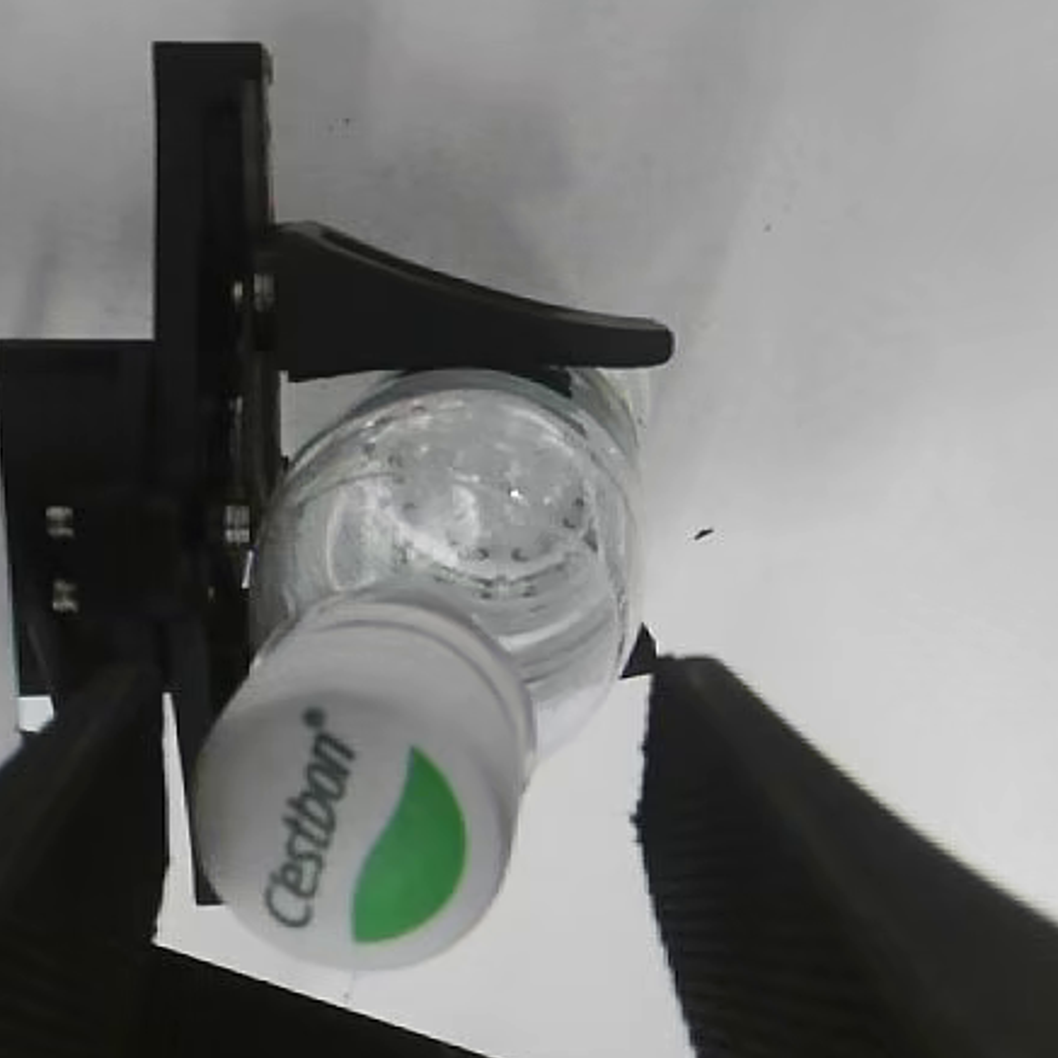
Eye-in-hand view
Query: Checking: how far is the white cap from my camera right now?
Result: 4.4 inches.
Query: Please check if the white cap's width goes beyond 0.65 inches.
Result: Yes.
